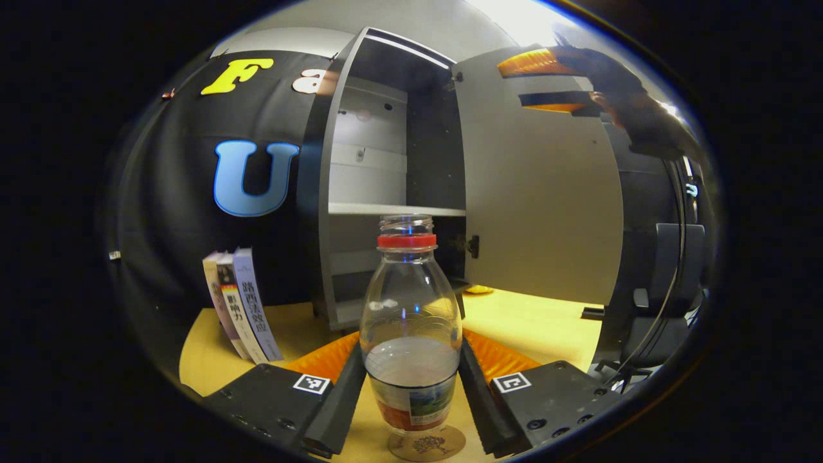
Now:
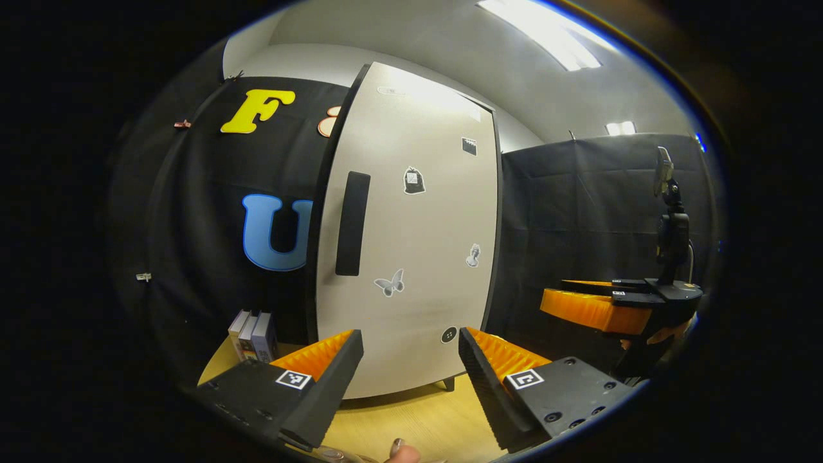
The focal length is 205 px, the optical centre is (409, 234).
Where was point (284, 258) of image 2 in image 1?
[258, 201]
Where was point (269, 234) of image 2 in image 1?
[241, 178]
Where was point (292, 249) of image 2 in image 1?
[267, 191]
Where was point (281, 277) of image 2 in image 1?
[255, 222]
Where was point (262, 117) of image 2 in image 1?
[242, 79]
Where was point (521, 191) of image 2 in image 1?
hidden
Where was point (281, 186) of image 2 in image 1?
[256, 132]
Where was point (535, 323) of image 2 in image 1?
hidden
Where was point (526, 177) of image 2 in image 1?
hidden
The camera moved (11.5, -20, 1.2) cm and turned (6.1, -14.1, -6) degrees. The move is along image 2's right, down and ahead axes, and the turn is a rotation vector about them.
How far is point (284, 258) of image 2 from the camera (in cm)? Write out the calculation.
Same point in image 1: (258, 201)
Lens distortion: too large to triangulate
Depth ≈ 65.0 cm
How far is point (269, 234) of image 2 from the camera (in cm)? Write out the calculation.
Same point in image 1: (241, 178)
Lens distortion: too large to triangulate
Depth ≈ 62.3 cm
